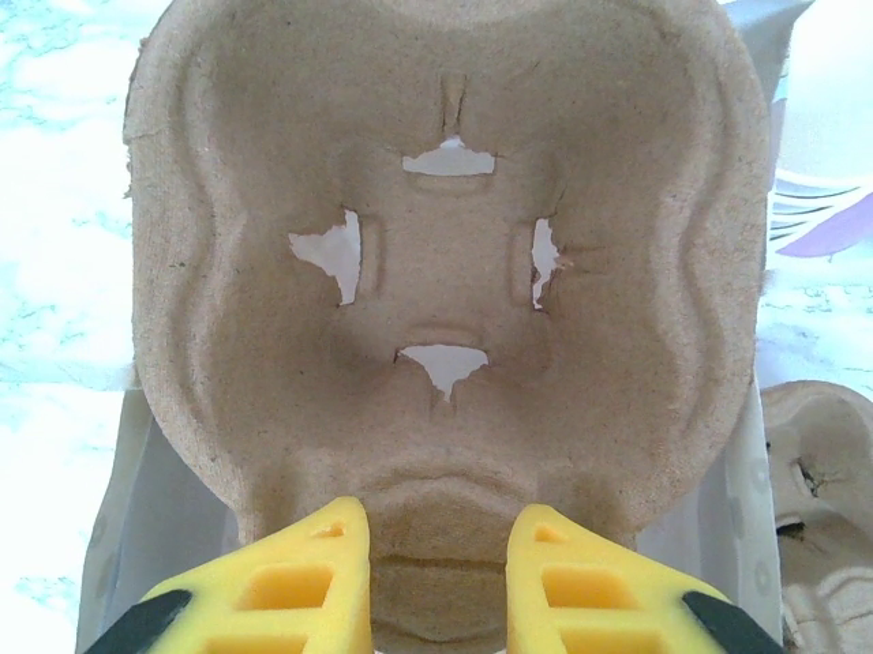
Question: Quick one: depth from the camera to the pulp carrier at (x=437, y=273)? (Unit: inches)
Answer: 5.5 inches

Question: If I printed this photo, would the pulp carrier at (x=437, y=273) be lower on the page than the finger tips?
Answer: no

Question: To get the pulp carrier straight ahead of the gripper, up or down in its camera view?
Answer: up

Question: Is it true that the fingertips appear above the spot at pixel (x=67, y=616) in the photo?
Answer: yes

